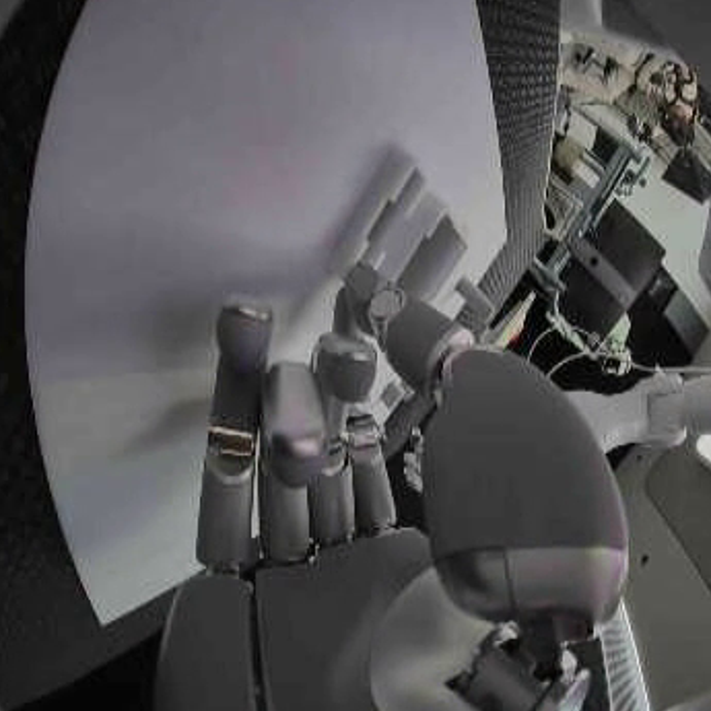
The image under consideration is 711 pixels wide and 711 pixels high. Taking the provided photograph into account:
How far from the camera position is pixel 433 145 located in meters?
0.12

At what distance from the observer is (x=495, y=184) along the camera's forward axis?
19.8cm

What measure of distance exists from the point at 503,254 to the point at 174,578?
49.9 centimetres

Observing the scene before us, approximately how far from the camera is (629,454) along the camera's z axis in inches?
79.17

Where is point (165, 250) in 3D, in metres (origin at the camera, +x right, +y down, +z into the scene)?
(-0.058, -0.026, 0.072)

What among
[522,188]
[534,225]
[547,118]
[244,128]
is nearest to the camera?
[244,128]

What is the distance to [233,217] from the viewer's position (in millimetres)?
83

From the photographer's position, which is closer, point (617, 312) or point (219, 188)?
point (219, 188)

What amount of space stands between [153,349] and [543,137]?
34.7 cm

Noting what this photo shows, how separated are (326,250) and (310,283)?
14 mm

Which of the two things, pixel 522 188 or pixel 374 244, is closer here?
pixel 374 244

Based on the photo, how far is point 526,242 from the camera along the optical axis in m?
0.43

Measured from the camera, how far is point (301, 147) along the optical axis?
3.31 inches

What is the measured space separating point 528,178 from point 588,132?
2584mm

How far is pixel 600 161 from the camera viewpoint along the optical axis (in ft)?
2.95

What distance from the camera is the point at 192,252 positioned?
0.261 feet

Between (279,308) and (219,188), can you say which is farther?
(279,308)

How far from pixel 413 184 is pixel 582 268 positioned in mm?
1291

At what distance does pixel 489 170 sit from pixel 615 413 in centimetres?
45.5

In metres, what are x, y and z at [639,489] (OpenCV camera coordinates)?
(2.849, 1.086, 1.694)

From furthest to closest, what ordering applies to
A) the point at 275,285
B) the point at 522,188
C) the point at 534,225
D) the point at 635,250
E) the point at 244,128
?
1. the point at 635,250
2. the point at 534,225
3. the point at 522,188
4. the point at 275,285
5. the point at 244,128

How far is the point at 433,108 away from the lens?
0.11 metres

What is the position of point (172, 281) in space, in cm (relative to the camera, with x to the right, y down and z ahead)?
(-6.0, -1.9, 7.9)
